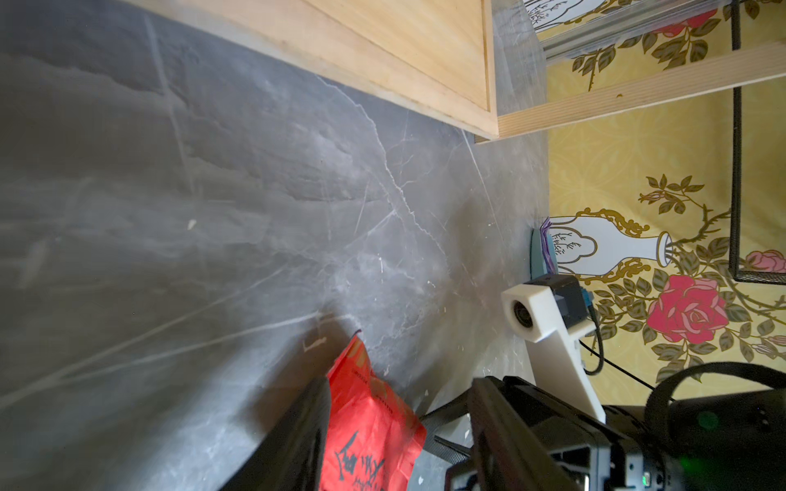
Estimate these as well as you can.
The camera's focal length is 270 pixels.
What advance is still needed to bring the fingertips level with the red bag seen at (375,440), in inches? Leave out the unit.
0.8

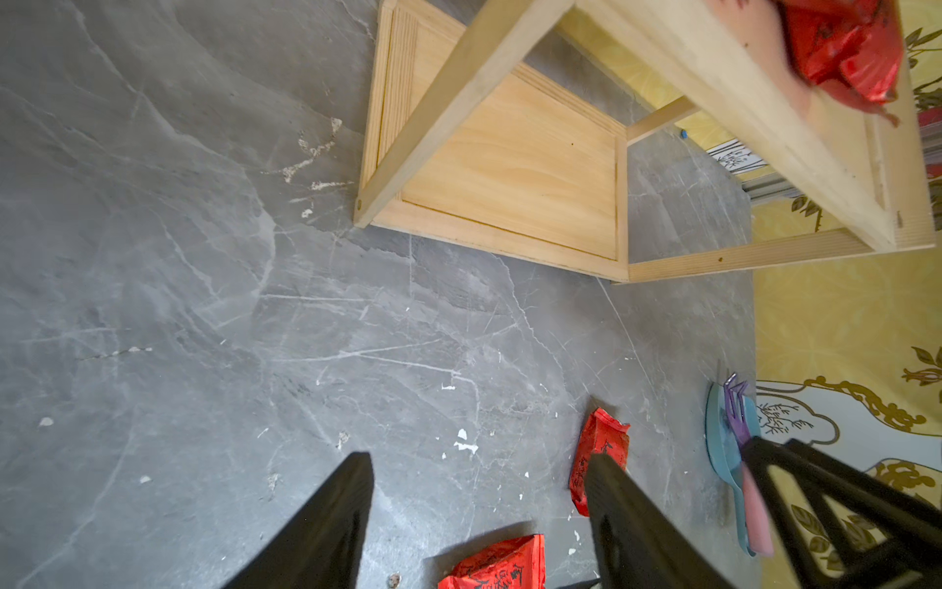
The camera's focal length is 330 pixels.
What advance is still needed to bring the fingertips level with the red bag seen at (603,438), in inches? Leave out the unit.
6.7

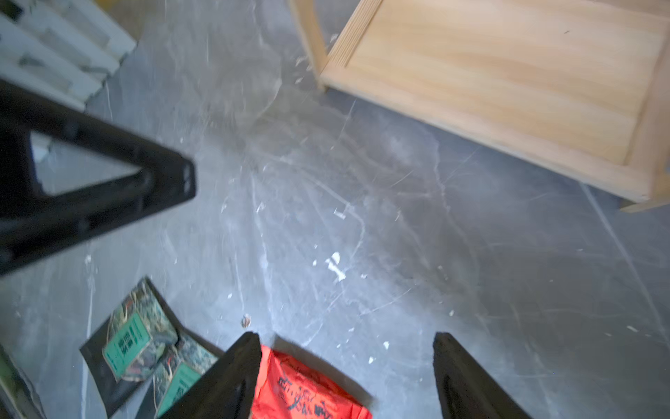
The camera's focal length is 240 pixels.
What advance is still needed to bring the fingertips level with the red bag seen at (296,393), in inches? Leave out the unit.
1.7

